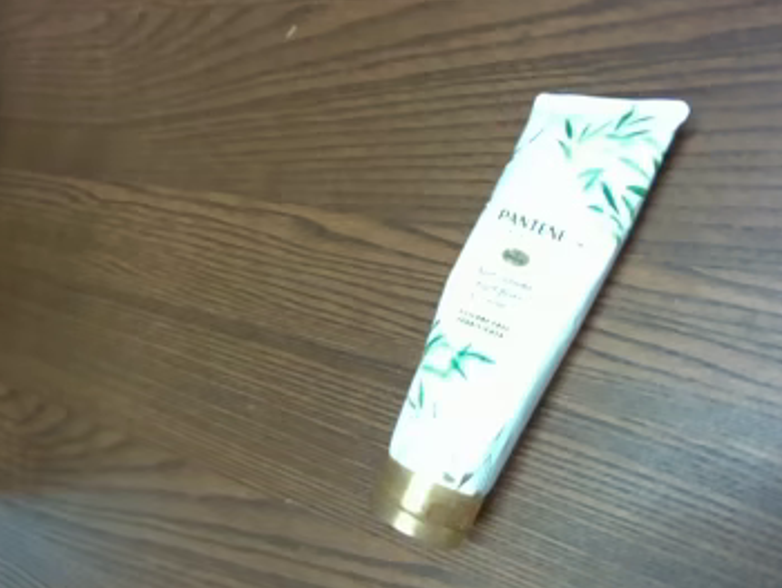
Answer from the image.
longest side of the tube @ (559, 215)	0.214 meters
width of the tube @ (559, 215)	0.061 meters
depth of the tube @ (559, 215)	0.312 meters
